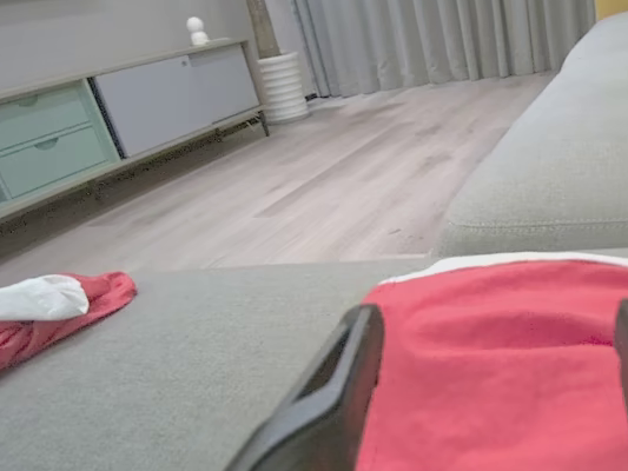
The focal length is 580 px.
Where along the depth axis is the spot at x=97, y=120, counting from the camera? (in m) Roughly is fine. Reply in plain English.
The z-distance from the camera to the spot at x=97, y=120 is 2.5 m.
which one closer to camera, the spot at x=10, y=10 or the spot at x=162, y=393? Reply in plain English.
Measured from the camera, the closer of the spot at x=10, y=10 and the spot at x=162, y=393 is the spot at x=162, y=393.
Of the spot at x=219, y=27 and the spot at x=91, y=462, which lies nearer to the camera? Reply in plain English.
In the depth comparison of the spot at x=219, y=27 and the spot at x=91, y=462, the closer one is the spot at x=91, y=462.
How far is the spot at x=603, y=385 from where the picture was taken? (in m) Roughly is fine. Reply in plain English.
The distance from the camera to the spot at x=603, y=385 is 0.2 m.
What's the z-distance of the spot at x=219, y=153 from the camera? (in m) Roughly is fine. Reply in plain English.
The spot at x=219, y=153 appears at a camera distance of 3.2 m.
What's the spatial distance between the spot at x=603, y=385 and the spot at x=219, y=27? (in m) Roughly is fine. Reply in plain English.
Measured in 3D, the distance from the spot at x=603, y=385 to the spot at x=219, y=27 is 3.7 m.
